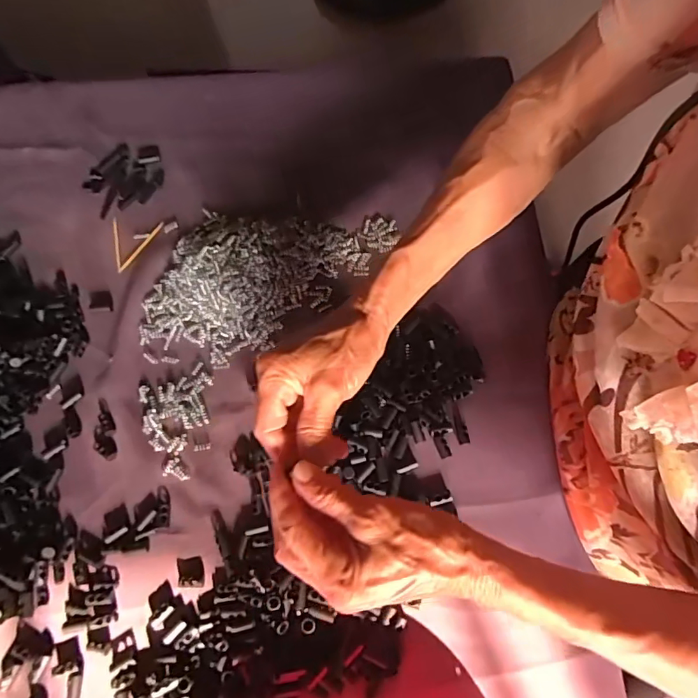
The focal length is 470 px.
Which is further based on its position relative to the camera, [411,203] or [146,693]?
[411,203]

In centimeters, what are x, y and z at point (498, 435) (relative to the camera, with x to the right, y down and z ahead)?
(11.9, 6.9, 37.7)

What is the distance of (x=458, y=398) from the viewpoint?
1.260 feet

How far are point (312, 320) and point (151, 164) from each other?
0.23m

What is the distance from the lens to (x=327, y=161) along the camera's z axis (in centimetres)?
48.2

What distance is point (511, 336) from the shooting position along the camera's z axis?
405mm

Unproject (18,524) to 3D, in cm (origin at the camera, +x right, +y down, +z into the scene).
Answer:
(-25.0, 13.3, 35.1)

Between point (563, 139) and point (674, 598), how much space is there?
300 millimetres

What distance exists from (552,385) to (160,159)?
42.3 cm

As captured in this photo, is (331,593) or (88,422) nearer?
(331,593)

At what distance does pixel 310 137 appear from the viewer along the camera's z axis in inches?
19.03

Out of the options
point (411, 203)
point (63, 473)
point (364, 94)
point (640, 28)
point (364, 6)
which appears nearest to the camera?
point (640, 28)

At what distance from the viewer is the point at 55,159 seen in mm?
472

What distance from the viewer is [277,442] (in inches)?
11.25

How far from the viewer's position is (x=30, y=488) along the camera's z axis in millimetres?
362

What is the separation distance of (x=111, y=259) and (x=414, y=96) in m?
0.34

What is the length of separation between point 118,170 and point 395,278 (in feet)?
1.07

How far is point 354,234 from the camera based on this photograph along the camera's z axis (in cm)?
43.9

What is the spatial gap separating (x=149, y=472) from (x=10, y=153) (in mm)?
361

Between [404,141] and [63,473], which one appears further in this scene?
[404,141]

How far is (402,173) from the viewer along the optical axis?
47.3cm

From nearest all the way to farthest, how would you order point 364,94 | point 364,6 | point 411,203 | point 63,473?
point 63,473
point 411,203
point 364,94
point 364,6

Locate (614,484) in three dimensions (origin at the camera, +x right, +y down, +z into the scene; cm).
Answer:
(18.1, 9.2, 32.2)
